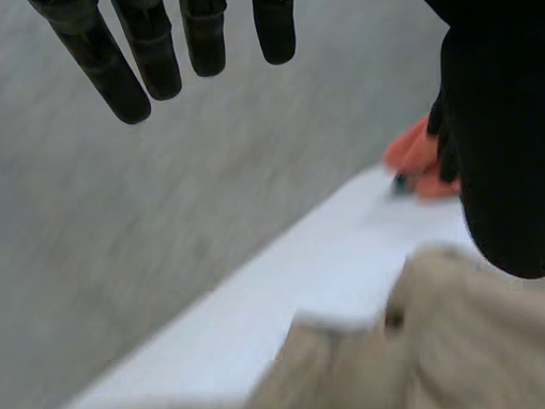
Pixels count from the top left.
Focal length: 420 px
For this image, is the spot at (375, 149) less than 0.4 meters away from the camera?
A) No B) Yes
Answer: A
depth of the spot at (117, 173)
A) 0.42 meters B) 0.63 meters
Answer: B
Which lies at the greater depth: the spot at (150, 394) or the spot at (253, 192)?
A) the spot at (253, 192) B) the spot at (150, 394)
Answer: A
